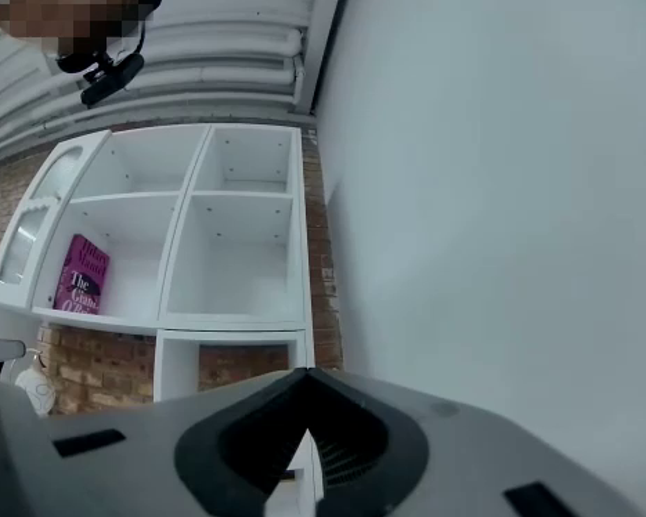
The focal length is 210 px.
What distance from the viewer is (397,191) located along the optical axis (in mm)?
454

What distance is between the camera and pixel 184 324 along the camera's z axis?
33.7 centimetres

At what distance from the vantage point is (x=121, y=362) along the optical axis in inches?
18.93

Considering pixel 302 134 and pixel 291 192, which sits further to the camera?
pixel 302 134

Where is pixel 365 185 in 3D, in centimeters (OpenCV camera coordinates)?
(12.8, -21.6, 60.5)

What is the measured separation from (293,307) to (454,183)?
38.0cm

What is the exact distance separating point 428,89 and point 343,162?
1.525 ft

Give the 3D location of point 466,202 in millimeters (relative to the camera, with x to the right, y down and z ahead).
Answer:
(218, -86, 282)

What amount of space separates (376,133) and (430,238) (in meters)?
0.369

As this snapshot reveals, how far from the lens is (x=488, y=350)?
22.5 cm

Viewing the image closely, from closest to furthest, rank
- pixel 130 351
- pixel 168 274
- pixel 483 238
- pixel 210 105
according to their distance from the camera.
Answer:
pixel 483 238, pixel 168 274, pixel 130 351, pixel 210 105

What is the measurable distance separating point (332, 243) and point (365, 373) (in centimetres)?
52.3

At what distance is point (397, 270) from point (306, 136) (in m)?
1.146

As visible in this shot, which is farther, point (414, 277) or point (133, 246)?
point (133, 246)

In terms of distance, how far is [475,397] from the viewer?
22.7 centimetres

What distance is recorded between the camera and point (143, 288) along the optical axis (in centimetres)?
54.5

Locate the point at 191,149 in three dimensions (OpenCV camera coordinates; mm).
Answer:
(-483, -414, 652)

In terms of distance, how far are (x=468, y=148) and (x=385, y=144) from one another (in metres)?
0.270

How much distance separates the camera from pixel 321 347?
0.693m

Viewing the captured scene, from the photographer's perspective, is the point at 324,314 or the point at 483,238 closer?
the point at 483,238

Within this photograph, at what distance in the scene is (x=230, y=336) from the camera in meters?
0.352

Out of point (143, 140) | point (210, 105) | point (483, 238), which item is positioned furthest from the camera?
point (210, 105)

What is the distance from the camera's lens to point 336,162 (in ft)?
2.837
